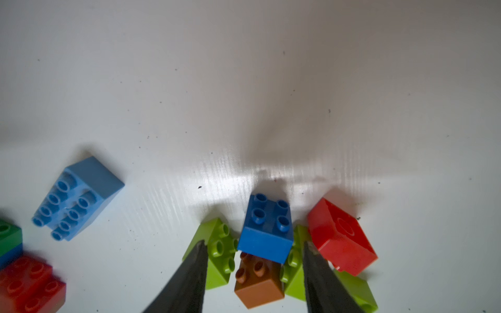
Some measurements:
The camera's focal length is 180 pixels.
(1) Is the blue square brick at (267,237) positioned less than 0.03 metres from the arm's fingertips?
Solution: yes
(2) Is the green brick at (291,272) positioned less than 0.09 metres from the arm's fingertips?
Solution: yes
(3) Is the lime lego brick at (355,285) positioned less than 0.17 metres from the arm's fingertips?
Solution: yes
